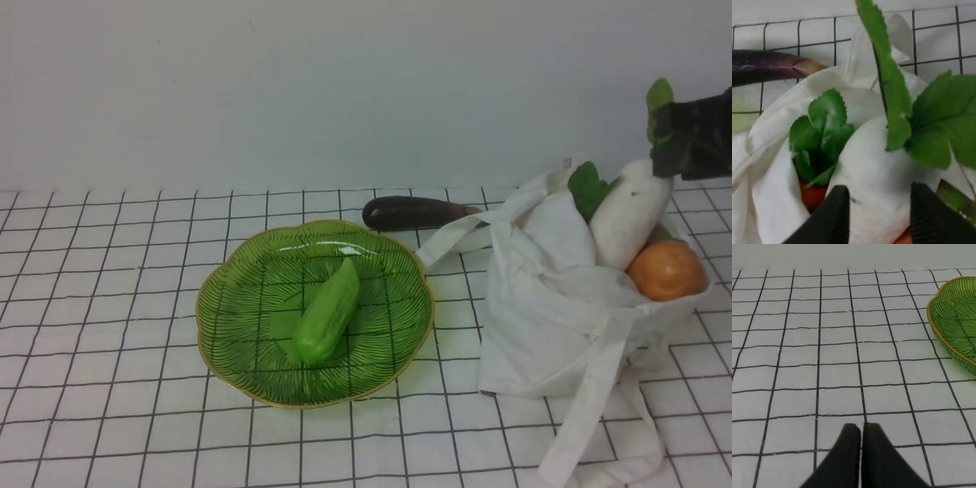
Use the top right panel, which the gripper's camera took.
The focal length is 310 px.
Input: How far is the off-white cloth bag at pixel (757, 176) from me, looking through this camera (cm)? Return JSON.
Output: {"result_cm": 22.3}
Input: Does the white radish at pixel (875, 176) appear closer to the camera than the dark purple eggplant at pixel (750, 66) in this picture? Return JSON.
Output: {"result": true}
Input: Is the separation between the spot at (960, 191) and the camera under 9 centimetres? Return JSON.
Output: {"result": false}
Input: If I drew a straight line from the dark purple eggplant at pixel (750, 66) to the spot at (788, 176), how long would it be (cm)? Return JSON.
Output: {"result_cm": 21.2}
